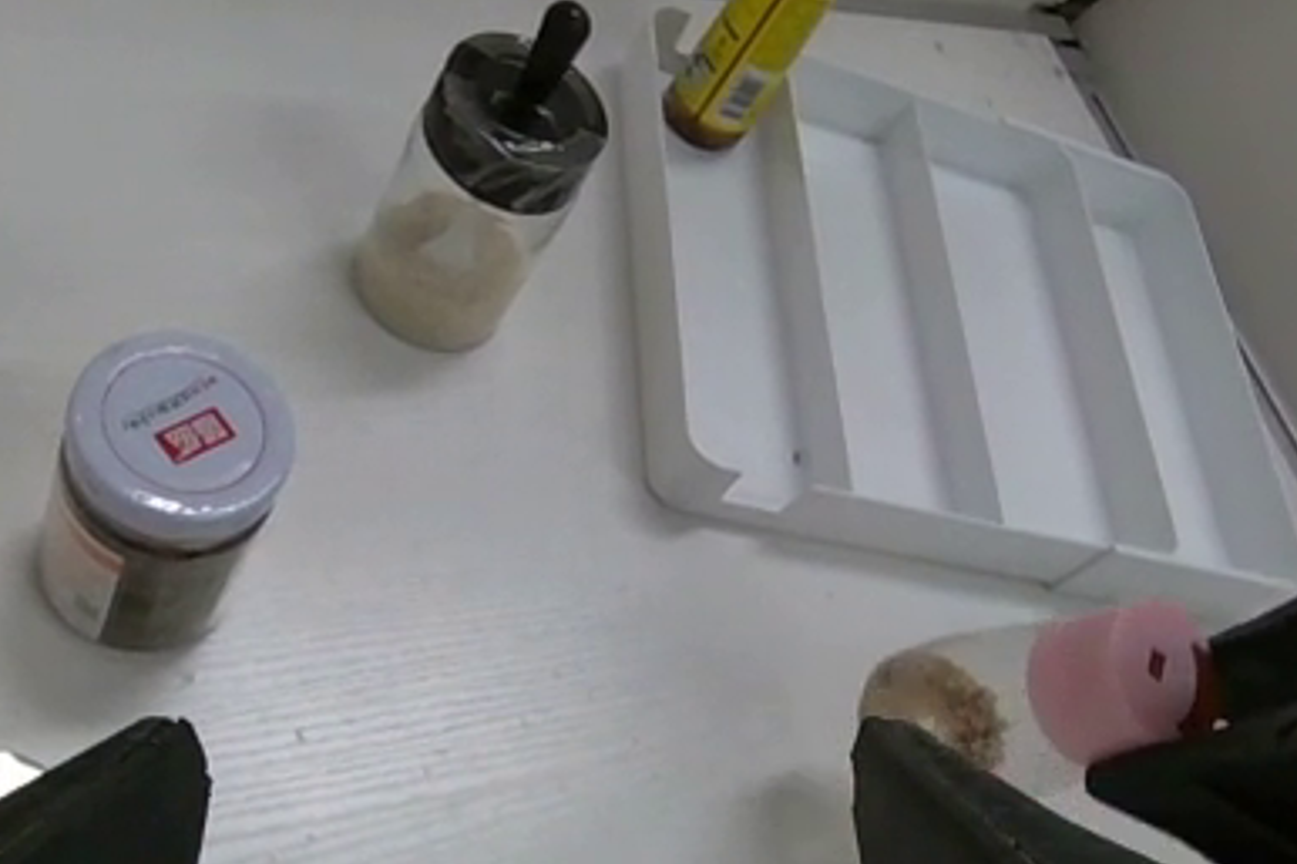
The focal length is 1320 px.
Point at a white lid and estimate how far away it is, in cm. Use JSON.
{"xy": [176, 448], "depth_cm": 35.3}
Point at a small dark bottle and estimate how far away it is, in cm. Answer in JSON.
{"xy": [764, 25], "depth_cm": 58.1}
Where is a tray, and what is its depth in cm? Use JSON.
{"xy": [939, 331], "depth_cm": 64.6}
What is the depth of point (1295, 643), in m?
0.372
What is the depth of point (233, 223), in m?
0.509
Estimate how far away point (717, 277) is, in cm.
60.9
